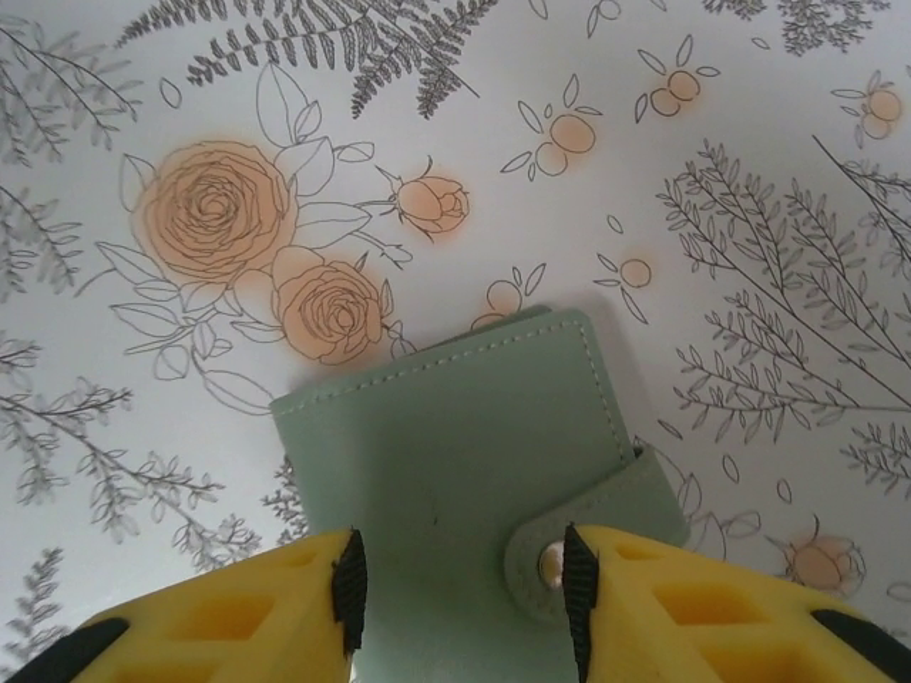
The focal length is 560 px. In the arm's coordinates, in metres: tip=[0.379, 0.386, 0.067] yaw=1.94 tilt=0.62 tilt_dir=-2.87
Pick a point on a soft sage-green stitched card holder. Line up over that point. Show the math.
Soft sage-green stitched card holder: pixel (441, 441)
Spot straight below the gripper: (457, 529)
Offset right in the picture ≈ -0.004 m
Offset up in the picture ≈ 0.019 m
Picture right, in the arm's axes = (cos(yaw), sin(yaw)) = (cos(1.94), sin(1.94)) = (-0.361, 0.933)
Picture up, in the arm's axes = (-sin(yaw), cos(yaw)) = (-0.933, -0.361)
Move = offset right × picture right + offset up × picture up = -0.004 × (-0.361, 0.933) + 0.019 × (-0.933, -0.361) = (-0.016, -0.011) m
New position = tip + move = (0.379, 0.386) + (-0.016, -0.011) = (0.363, 0.375) m
Length of the move = √((-0.016)² + (-0.011)²) = 0.019 m
Lined up before moving (within 0.02 m)? 0.019 < 0.02, so yes
